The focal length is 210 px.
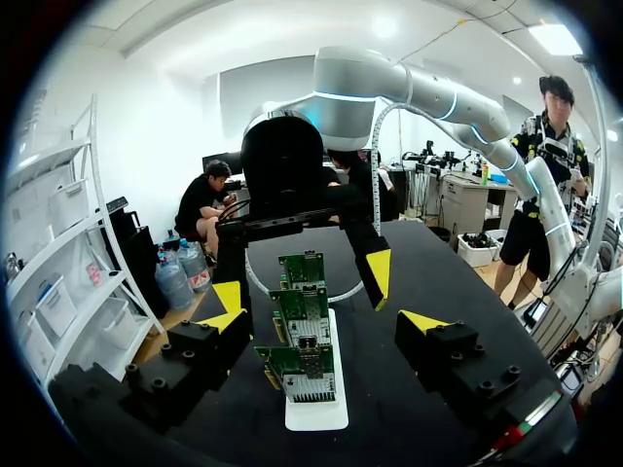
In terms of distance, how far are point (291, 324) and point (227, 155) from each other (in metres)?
3.00

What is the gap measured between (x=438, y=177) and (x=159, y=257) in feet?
8.97

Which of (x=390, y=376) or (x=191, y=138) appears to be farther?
(x=191, y=138)

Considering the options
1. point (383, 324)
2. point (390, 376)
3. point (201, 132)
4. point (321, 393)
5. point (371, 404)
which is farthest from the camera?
point (201, 132)

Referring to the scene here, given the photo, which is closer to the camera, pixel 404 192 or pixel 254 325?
pixel 254 325

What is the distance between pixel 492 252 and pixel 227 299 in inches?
85.49

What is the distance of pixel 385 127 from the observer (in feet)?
8.23

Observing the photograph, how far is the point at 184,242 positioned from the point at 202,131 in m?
2.12

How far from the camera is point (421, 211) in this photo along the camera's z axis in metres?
2.43

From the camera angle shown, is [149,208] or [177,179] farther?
[177,179]

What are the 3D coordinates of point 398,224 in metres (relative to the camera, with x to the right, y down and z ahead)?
(0.289, -0.051, 0.730)

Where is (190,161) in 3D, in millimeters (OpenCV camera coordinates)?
(-1845, -1069, 2312)

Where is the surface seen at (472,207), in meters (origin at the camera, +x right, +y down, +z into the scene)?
(1.469, -0.294, 1.585)

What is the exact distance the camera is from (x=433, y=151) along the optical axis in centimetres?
253.0

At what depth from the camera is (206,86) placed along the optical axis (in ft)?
7.26

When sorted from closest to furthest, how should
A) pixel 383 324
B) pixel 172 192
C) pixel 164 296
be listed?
pixel 383 324
pixel 164 296
pixel 172 192

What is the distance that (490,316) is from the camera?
28.4 centimetres

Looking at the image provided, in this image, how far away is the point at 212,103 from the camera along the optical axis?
2.35 meters

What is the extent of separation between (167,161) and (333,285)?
2.56m

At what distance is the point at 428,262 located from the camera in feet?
1.60

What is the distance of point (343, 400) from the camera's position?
20.9 centimetres

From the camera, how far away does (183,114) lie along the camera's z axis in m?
1.98

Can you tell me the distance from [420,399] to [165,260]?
1.77m
